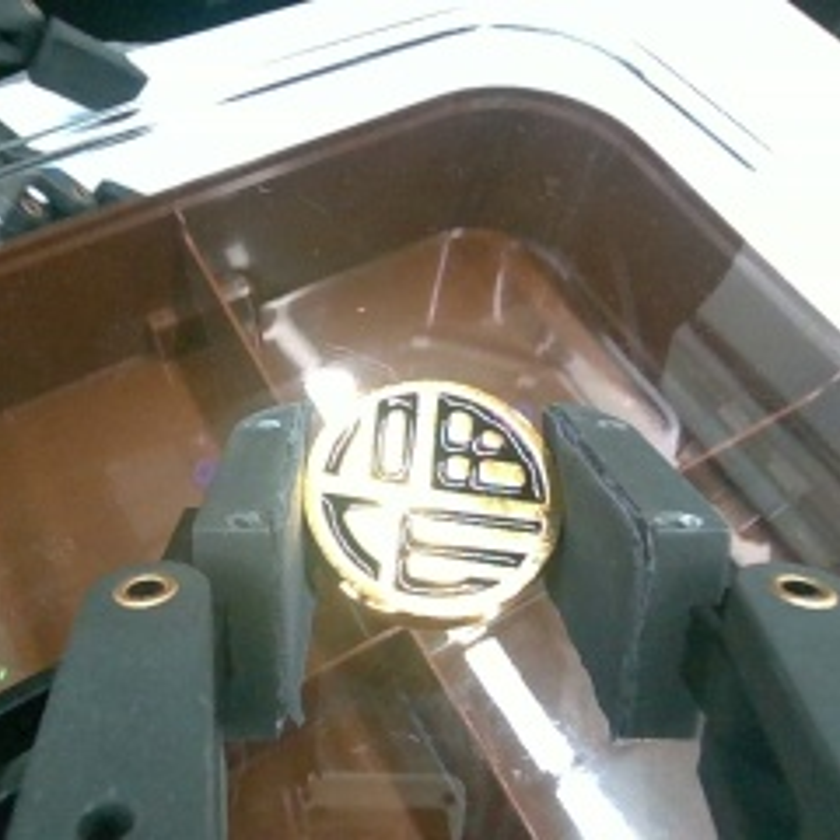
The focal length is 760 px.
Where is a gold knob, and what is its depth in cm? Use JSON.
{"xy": [432, 502], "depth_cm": 9.1}
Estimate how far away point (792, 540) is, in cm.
21.4
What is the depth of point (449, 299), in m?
0.247
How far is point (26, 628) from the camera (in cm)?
19.5
